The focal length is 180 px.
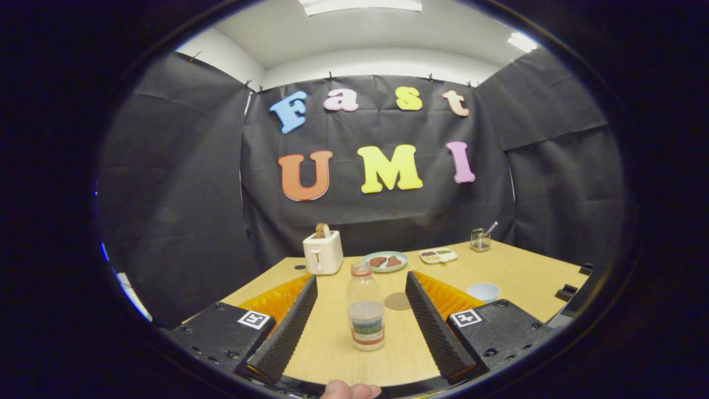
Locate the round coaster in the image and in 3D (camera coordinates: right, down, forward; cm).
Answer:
[397,301], at (10.5, 30.2, 42.9)

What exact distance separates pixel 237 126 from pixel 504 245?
1.732 m

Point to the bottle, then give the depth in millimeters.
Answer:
(366, 308), 230 millimeters

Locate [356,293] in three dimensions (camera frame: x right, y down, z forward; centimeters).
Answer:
(-0.4, 14.7, 23.9)

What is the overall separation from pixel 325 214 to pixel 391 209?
34.8 centimetres

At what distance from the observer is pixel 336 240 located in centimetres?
72.9

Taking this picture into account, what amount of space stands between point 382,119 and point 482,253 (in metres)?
1.020

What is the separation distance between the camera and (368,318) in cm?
22.8

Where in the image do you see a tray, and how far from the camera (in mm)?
[437, 255], 710 mm

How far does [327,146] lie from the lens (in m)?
0.976

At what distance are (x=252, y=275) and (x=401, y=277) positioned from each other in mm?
827

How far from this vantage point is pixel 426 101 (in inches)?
40.41

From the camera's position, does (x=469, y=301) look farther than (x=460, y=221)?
No

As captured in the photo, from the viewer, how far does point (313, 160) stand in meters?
0.963

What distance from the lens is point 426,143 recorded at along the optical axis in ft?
3.258

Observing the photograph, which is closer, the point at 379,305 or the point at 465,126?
the point at 379,305

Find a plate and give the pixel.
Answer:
(383, 267)

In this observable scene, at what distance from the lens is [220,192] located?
747 mm

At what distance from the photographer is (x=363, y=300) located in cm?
23.4

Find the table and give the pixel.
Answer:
[527, 276]

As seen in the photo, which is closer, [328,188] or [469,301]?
[469,301]

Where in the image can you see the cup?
(483, 291)

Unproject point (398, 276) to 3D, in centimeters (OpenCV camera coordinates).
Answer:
(14.1, 28.8, 60.0)
